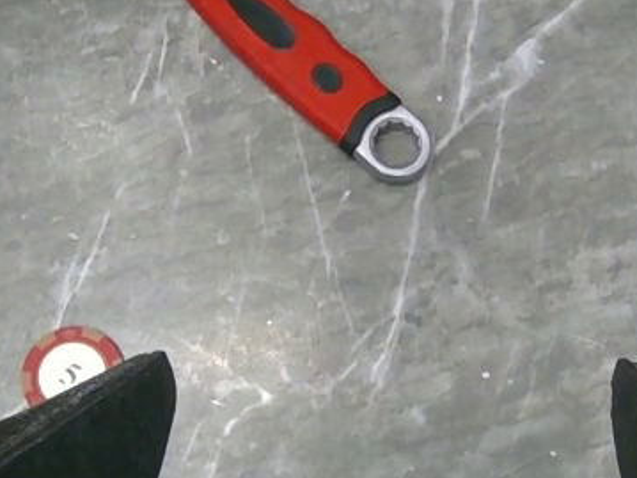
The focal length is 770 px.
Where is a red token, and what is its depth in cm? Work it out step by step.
Position in the image: (75, 352)
Edge pixels: (22, 379), (106, 338)
Apparent size = √((106 - 22)² + (379 - 338)²) = 93 px
Actual size ≈ 3.7 cm
Depth = focal length · actual size / apparent size = 770 · 3.7 / 93 = 30.6 cm
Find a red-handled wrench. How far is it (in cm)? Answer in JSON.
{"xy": [279, 39], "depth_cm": 32.7}
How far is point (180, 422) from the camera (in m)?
0.314
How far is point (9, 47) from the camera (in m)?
0.328
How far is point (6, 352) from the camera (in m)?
0.310
